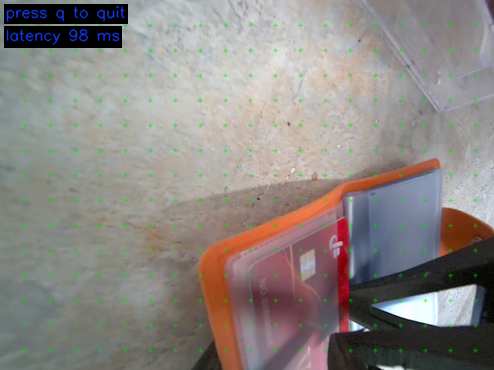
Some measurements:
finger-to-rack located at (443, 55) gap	7.0 inches
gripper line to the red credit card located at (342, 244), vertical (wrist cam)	Up: 1.1 inches
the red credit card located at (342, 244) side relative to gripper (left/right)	Right
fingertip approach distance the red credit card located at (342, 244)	1.1 inches
